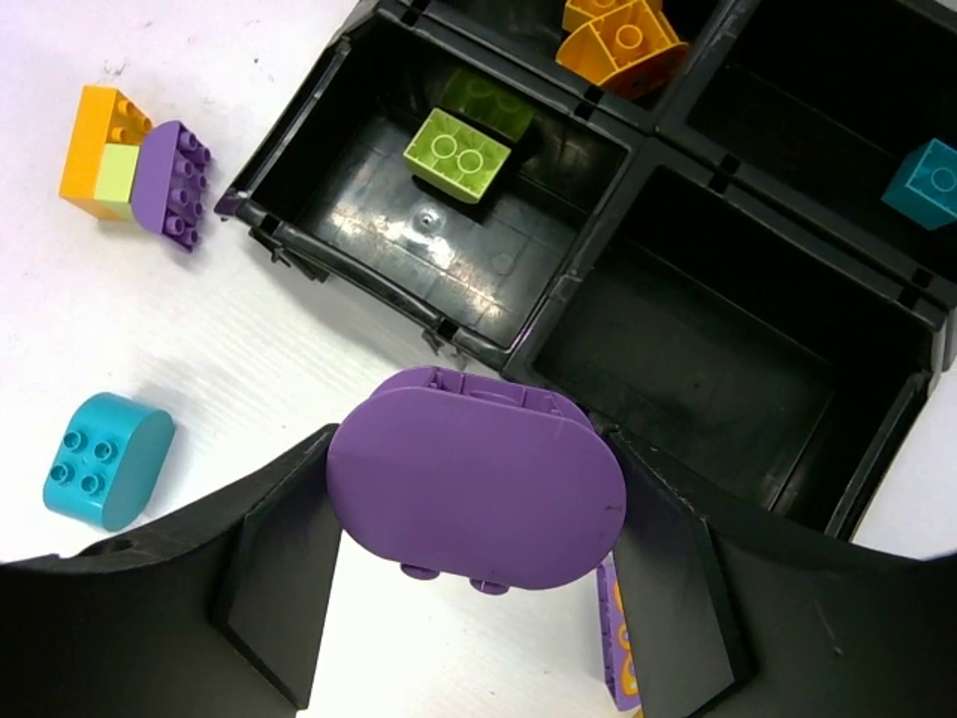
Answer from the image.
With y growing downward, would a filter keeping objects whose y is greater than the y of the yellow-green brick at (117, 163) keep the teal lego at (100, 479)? yes
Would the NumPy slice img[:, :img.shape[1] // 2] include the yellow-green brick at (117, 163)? yes
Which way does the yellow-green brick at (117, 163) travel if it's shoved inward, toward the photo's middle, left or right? right
